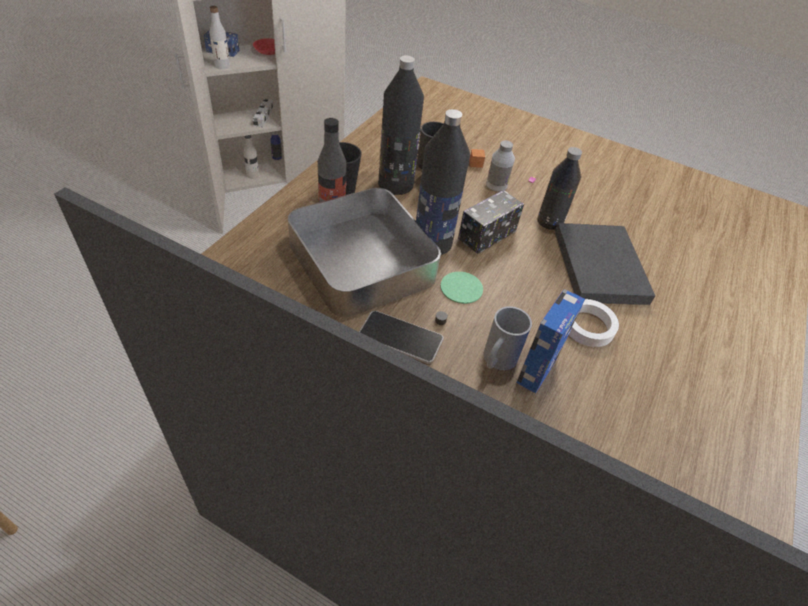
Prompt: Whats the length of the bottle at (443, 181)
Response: 26.6 cm

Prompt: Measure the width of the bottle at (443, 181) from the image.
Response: 8.3 cm

